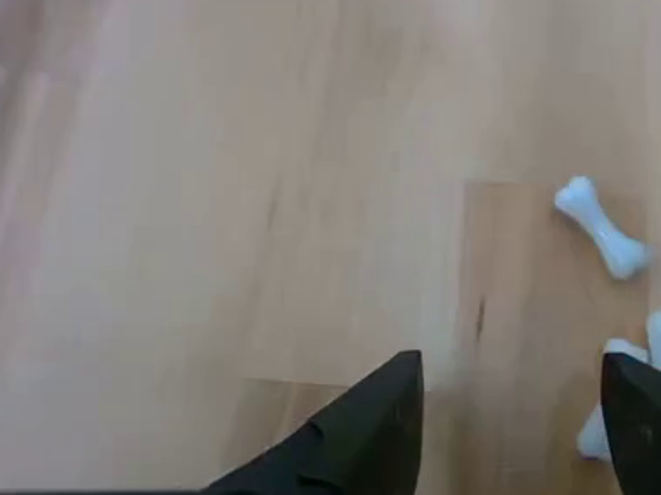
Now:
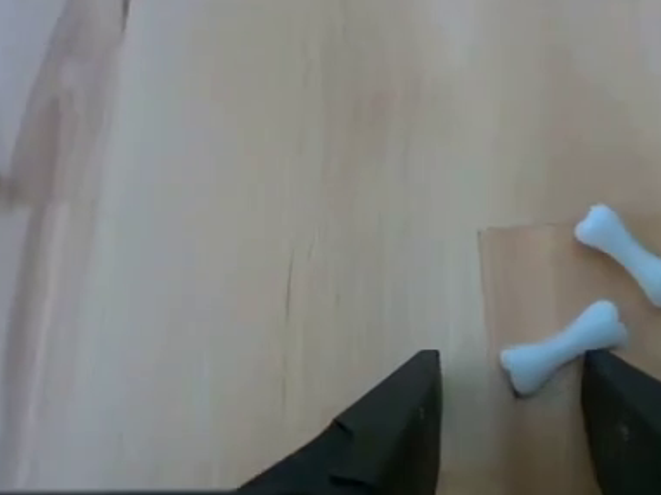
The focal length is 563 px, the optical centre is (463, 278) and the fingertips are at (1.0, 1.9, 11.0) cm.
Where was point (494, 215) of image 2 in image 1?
[482, 171]
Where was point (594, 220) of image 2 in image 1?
[573, 191]
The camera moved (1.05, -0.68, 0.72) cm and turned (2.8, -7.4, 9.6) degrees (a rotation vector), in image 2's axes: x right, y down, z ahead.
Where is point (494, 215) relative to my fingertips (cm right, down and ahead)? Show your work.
In image 1: (482, 171)
Lens distortion: small
With the camera's turn undone = (482, 171) rotated by (-2.8, 7.4, -9.6) degrees = (539, 190)
Shift in x = 539 - 494 = 45 px
Pixels from centre = 539 - 463 = 76 px
Depth = (focal length × move right - pixels from centre × move ahead) / shift = (563 × 1.05 - 76 × 0.72) / 45 = (591.15 - 54.72) / 45 = 536.43 / 45 = 11.9 cm
Right of the camera = (x - centre x) × depth / focal length = (494 - 463) × 11.9 / 563 = 0.7 cm
Down from the camera = (y - centre y) × depth / focal length = (215 - 278) × 11.9 / 563 = -1.3 cm
From the fingertips = (right, down, depth) - fingertips = (0.7, -1.3, 11.9) - (1.0, 1.9, 11.0) = (-0.3, -3.2, 0.9) cm
Would the fingertips close on that exact spot? no
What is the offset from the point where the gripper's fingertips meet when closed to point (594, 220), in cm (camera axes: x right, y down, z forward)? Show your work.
In image 1: (573, 191)
Lens distortion: small
With the camera's turn undone = (573, 191) rotated by (-2.8, 7.4, -9.6) degrees = (635, 193)
Shift in x = 635 - 594 = 41 px
Pixels from centre = 635 - 463 = 172 px
Depth = (focal length × move right - pixels from centre × move ahead) / shift = (563 × 1.05 - 172 × 0.72) / 41 = (591.15 - 123.84) / 41 = 467.31 / 41 = 11.4 cm
Right of the camera = (x - centre x) × depth / focal length = (594 - 463) × 11.4 / 563 = 2.7 cm
Down from the camera = (y - centre y) × depth / focal length = (220 - 278) × 11.4 / 563 = -1.2 cm
From the fingertips = (right, down, depth) - fingertips = (2.7, -1.2, 11.4) - (1.0, 1.9, 11.0) = (1.7, -3.1, 0.4) cm
Would the fingertips close on that exact spot? no
